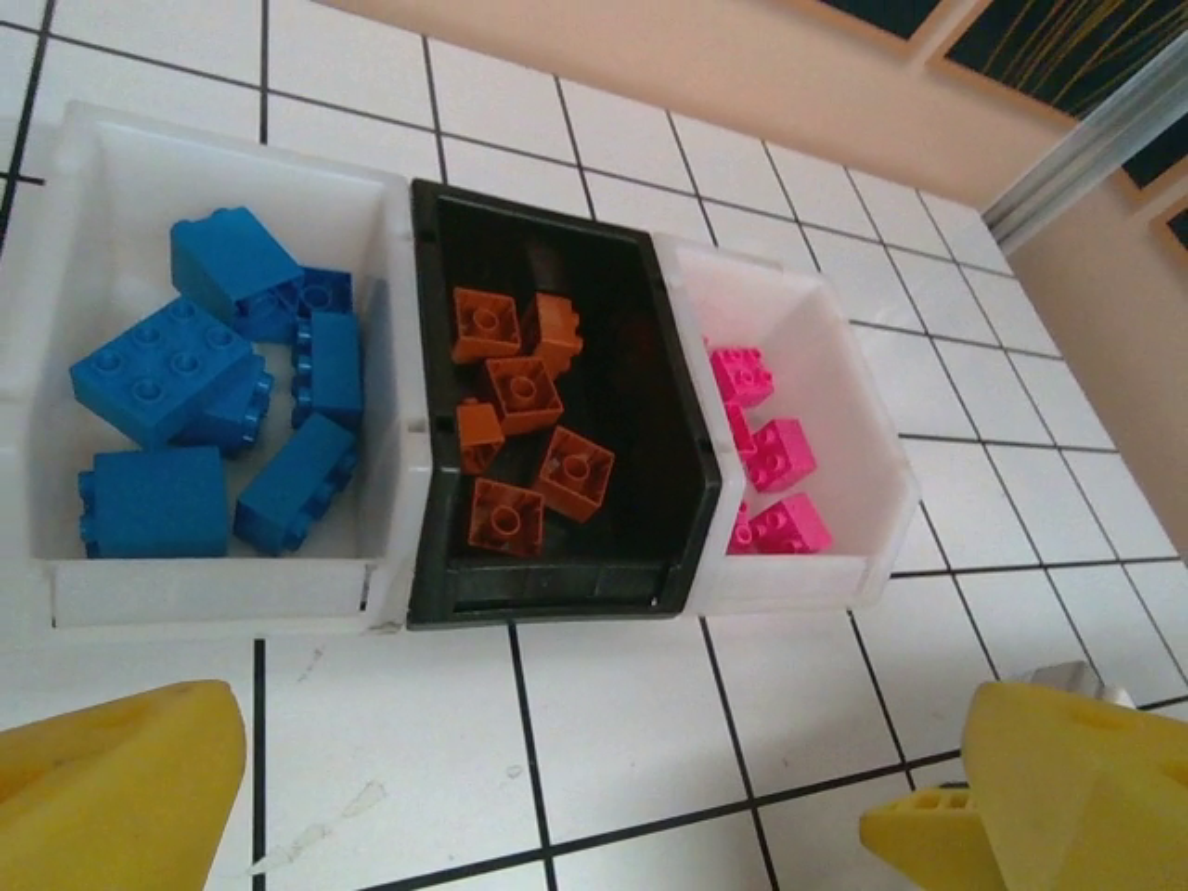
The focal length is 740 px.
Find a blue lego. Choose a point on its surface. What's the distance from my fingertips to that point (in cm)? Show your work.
Where the fingertips would meet: pixel (601, 717), depth ≈ 9.4 cm
Blue lego: pixel (290, 492), depth ≈ 26.8 cm
Ahead = object depth − fingertip depth = 26.8 − 9.4 = 17.4 cm
Right of the fingertips ≈ -11.1 cm
Down from the fingertips ≈ -1.8 cm
Distance = √(ahead² + right² + down²) = √(17.4² + (-11.1)² + (-1.8)²) = 20.7 cm
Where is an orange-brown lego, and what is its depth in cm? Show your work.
Position in the image: (576, 468)
Edge pixels: (543, 461), (604, 491)
Size in the image = √((604 − 543)² + (491 − 461)²) = 68 px
Physical size ≈ 3.2 cm
Depth = focal length × physical size / size in the image = 740 × 3.2 / 68 = 34.8 cm
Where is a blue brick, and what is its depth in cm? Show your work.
Position in the image: (154, 379)
Edge pixels: (105, 418), (215, 319)
Size in the image = √((215 − 105)² + (418 − 319)²) = 148 px
Physical size ≈ 5.0 cm
Depth = focal length × physical size / size in the image = 740 × 5.0 / 148 = 25.0 cm
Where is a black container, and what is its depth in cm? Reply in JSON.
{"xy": [620, 565], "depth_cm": 30.1}
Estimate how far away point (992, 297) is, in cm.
68.8
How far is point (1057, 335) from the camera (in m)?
0.764
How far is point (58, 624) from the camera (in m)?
0.217
